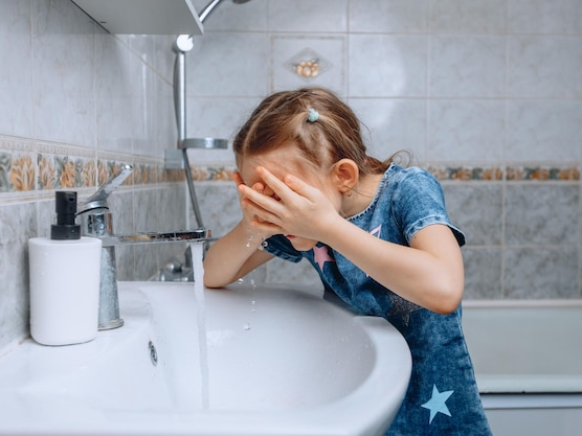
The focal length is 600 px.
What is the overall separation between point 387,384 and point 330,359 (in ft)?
0.70

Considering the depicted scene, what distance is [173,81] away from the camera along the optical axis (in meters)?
1.47

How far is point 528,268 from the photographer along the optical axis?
1.97m

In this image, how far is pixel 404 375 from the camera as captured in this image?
48cm

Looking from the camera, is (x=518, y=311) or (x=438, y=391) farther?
(x=518, y=311)

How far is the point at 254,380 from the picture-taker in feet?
2.26

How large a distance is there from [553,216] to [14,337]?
1800 millimetres

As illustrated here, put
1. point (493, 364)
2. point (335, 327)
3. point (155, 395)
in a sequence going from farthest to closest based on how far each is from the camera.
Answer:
point (493, 364)
point (335, 327)
point (155, 395)

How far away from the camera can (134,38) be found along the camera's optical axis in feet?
3.72

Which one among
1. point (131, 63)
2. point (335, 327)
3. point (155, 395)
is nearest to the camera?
point (155, 395)

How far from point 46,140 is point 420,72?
146 centimetres

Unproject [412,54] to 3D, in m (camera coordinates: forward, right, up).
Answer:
(1.89, 0.39, 0.52)

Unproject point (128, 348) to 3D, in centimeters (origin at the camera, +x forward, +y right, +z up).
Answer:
(57, -16, -12)

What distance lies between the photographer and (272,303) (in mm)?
798

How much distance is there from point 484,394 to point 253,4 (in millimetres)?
1313

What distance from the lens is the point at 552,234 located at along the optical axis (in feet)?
6.45

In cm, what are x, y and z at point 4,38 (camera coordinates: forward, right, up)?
(56, -27, 17)

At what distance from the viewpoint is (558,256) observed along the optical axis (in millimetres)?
1971

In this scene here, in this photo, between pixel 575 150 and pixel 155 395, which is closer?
pixel 155 395

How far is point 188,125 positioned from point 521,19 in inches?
43.5

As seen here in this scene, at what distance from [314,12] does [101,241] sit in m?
1.48

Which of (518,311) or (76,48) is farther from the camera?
(518,311)

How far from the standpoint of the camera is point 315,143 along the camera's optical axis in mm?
745
